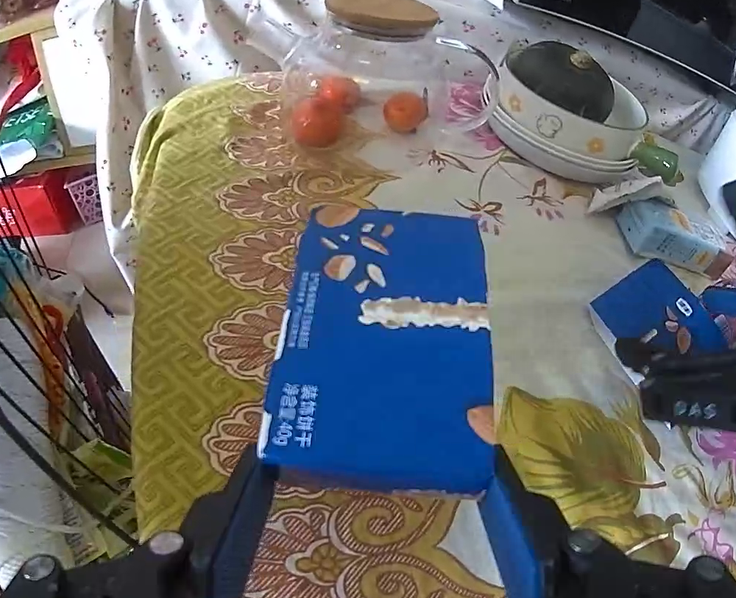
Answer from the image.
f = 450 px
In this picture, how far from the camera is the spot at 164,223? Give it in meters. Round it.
Around 0.28 meters.
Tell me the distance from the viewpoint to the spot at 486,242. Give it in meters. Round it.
Around 0.32 meters.
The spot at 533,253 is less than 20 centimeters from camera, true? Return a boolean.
False
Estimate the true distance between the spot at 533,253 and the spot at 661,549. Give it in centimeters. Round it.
Around 22 centimeters.
